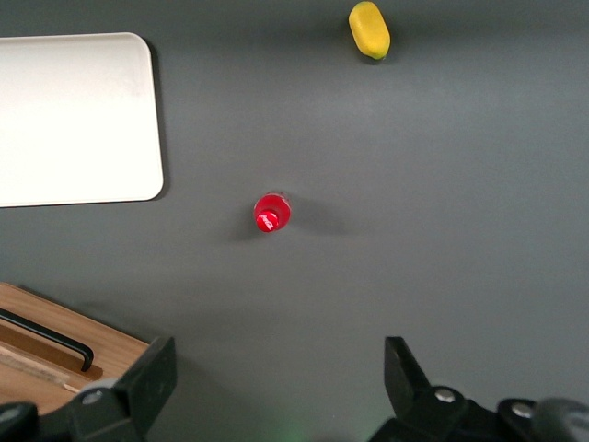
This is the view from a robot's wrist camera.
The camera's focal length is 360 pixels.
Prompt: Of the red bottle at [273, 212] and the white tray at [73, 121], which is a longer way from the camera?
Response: white tray

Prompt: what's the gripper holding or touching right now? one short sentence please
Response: it isn't holding anything.

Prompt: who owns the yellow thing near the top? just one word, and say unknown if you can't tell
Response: unknown

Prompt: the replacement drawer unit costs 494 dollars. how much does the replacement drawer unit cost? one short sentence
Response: it costs 494 dollars.

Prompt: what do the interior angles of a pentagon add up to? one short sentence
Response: they add up to 540 degrees.

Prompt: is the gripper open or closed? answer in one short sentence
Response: the gripper is open.

